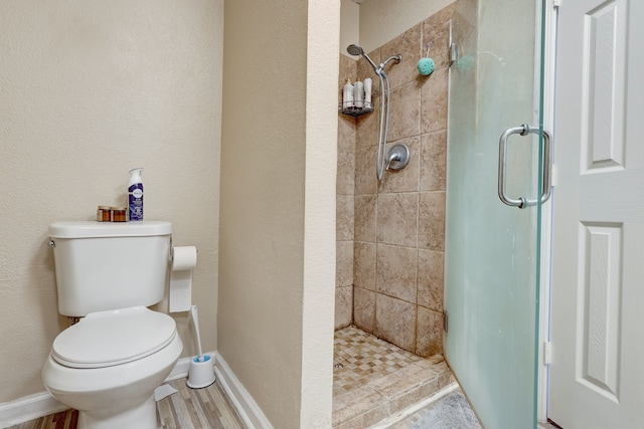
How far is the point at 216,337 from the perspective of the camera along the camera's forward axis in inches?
60.2

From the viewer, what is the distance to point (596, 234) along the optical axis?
1085 millimetres

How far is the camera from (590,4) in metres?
1.10

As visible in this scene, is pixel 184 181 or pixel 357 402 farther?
pixel 184 181

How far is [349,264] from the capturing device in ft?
6.45

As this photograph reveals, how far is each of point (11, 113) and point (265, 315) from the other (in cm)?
120

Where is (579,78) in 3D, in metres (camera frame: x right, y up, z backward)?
(0.98, 0.52, -1.13)

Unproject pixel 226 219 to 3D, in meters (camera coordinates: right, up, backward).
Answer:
(-0.45, -0.02, -1.41)

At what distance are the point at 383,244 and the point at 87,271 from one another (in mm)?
1400

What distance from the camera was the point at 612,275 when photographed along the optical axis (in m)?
1.04

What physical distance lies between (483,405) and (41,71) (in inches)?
82.7

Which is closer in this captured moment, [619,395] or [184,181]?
[619,395]

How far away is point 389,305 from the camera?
5.64 ft

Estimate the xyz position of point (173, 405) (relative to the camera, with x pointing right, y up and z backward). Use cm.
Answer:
(-61, -78, -122)

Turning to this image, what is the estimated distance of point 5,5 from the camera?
1081 mm

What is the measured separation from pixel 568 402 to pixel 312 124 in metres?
1.43

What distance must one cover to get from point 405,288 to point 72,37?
189cm

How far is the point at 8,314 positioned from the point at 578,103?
2299 mm

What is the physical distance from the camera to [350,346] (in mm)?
1702

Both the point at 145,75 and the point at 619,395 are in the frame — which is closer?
the point at 619,395

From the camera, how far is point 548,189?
83 centimetres
